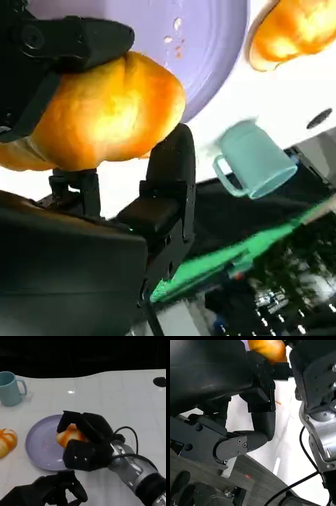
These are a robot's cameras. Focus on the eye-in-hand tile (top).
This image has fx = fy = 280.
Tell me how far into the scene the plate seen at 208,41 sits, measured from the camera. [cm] 23.5cm
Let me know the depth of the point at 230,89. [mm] 323mm
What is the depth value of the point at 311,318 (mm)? 4832mm
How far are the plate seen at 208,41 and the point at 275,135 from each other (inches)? 13.0in
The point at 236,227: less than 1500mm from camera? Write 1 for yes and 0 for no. 1
